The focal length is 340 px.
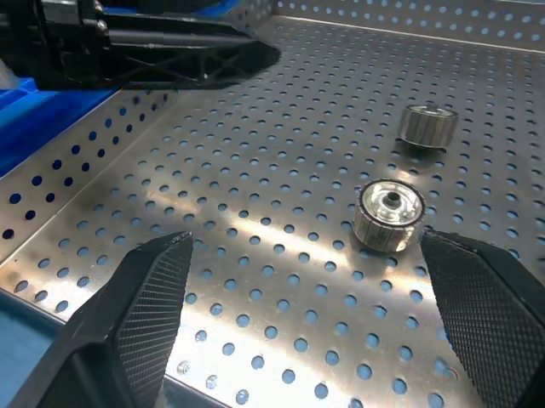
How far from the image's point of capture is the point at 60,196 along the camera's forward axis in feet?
0.73

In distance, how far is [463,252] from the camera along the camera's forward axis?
80 millimetres

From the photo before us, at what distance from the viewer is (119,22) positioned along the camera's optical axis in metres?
0.14

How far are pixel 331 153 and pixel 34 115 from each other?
19.7 centimetres

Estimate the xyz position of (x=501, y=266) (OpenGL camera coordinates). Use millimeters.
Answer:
(49, -13, -71)

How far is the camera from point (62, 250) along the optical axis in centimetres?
20.4

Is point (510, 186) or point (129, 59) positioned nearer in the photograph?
point (129, 59)

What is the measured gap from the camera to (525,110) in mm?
286

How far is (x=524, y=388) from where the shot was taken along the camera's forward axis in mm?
61

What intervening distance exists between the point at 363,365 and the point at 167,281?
0.389 ft

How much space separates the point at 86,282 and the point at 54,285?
0.02 meters

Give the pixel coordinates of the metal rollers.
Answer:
(389, 215)

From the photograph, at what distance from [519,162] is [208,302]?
0.782ft

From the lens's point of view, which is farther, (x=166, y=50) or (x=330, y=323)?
(x=330, y=323)

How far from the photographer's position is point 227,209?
223mm

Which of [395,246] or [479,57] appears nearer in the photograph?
[395,246]

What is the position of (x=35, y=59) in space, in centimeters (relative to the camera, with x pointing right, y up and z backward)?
(-9.8, 6.1, -14.0)

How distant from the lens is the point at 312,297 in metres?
0.18
